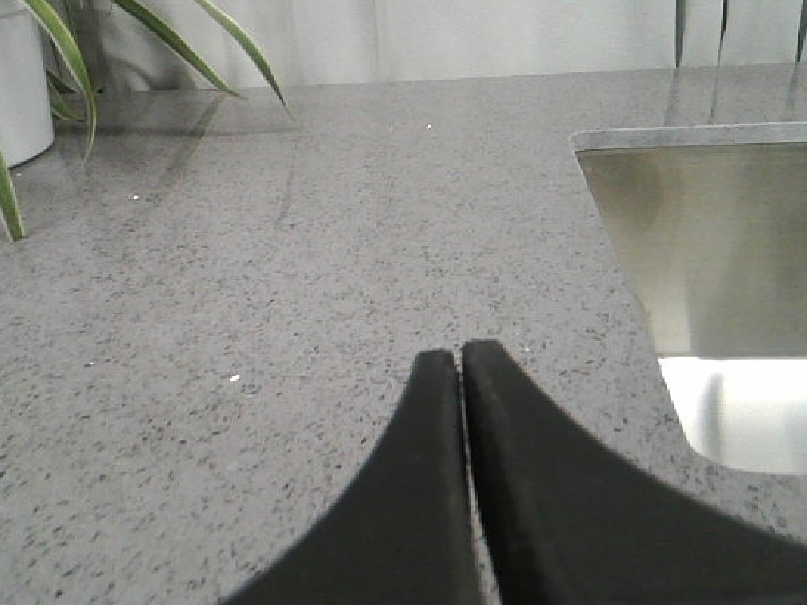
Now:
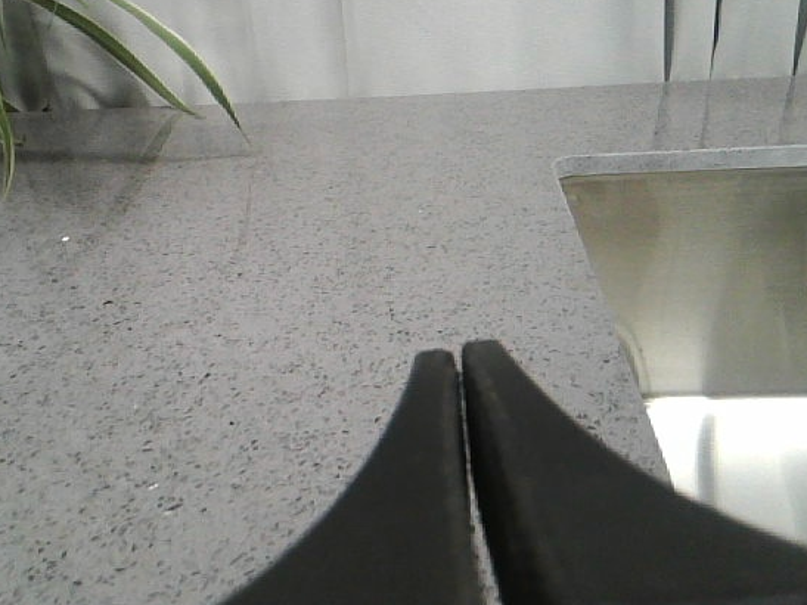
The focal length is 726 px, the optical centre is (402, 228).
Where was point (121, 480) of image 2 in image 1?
[209, 373]
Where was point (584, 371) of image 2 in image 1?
[594, 298]
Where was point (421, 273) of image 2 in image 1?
[451, 225]
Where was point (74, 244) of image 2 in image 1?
[144, 201]
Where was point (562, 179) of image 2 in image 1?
[578, 152]
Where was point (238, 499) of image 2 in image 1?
[306, 386]
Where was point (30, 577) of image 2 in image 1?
[143, 438]
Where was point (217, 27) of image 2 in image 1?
[260, 15]
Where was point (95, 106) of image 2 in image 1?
[145, 89]
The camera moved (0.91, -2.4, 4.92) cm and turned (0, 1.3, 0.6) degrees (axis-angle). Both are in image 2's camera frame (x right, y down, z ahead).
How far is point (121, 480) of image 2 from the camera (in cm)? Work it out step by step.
Same point in image 1: (209, 373)
Lens distortion: small
Without the rotation = (209, 373) rotated by (0, -1.3, -0.6) degrees = (193, 376)
Parallax in y = 376 - 480 = -104 px
Pixels from centre = 376 - 228 = 148 px
Depth = (focal length * move down - pixels from centre * move ahead) / parallax = (726 * (-2.4) - 148 * 4.92) / (-104) = (-1742.4 - 728.16) / (-104) = -2470.56 / (-104) = 23.8 cm
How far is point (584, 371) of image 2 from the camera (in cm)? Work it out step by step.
Same point in image 1: (594, 298)
Lens distortion: small
Without the rotation = (594, 298) rotated by (0, -1.3, -0.6) degrees = (577, 296)
Parallax in y = 296 - 371 = -75 px
Pixels from centre = 296 - 228 = 68 px
Depth = (focal length * move down - pixels from centre * move ahead) / parallax = (726 * (-2.4) - 68 * 4.92) / (-75) = (-1742.4 - 334.56) / (-75) = -2076.96 / (-75) = 27.7 cm
